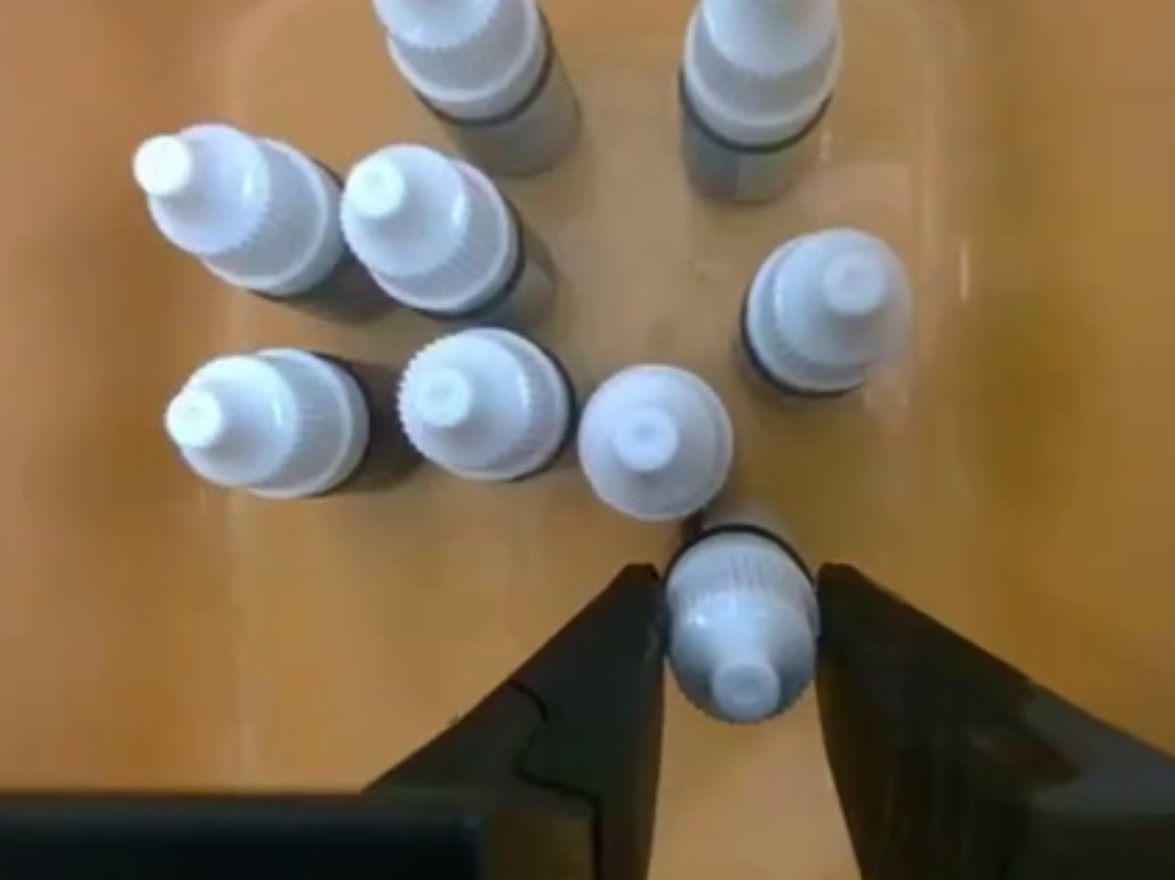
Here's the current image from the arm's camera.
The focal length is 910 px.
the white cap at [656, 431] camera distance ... 9 cm
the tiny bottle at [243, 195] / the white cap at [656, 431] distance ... 5 cm
